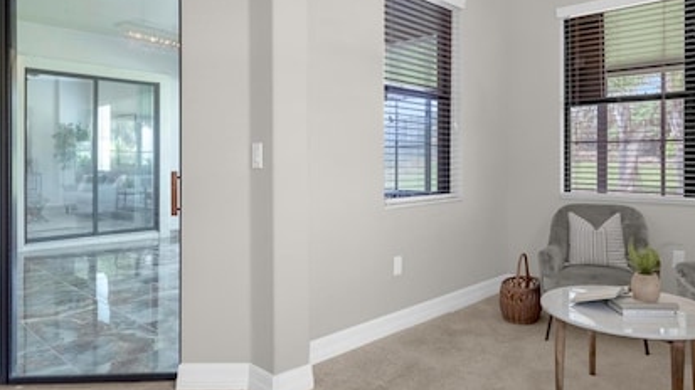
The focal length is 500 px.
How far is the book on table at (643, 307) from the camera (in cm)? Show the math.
Edge pixels: (607, 303), (678, 310)
Physical size ~ 31.8 cm
Size in the image = sqrt((678 - 607)**2 + (310 - 303)**2) = 71 px
Depth = focal length * physical size / size in the image = 500 * 31.8 / 71 = 223.9 cm
